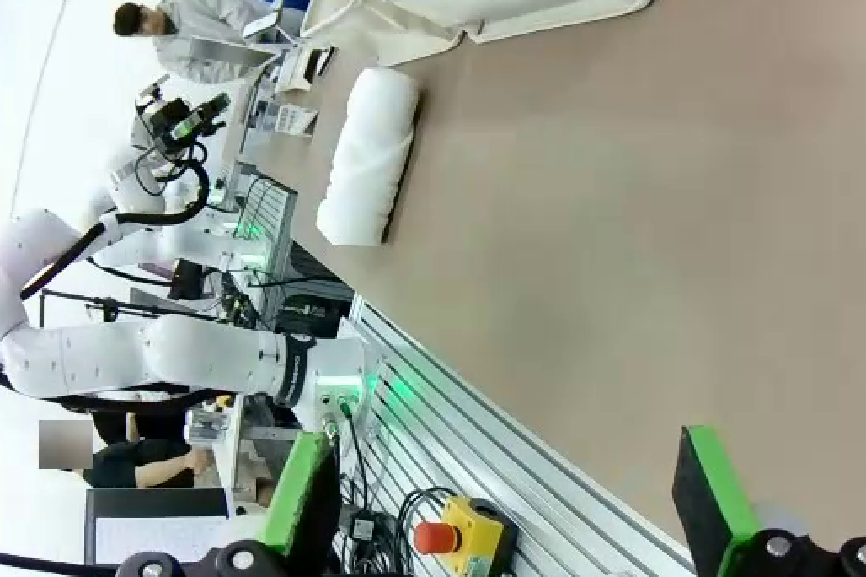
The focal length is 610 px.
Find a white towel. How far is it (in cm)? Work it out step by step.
Position in the image: (368, 154)
Opposite edges: (346, 245), (394, 71)
Span in the image = √((394 - 346)² + (245 - 71)²) = 180 px
True span ≈ 20.9 cm
Depth = focal length · true span / span in the image = 610 · 20.9 / 180 = 70.8 cm
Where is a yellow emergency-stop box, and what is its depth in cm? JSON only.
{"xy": [460, 532], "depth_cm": 64.6}
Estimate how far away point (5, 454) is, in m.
2.934
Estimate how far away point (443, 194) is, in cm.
61.6
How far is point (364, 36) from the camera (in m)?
0.721
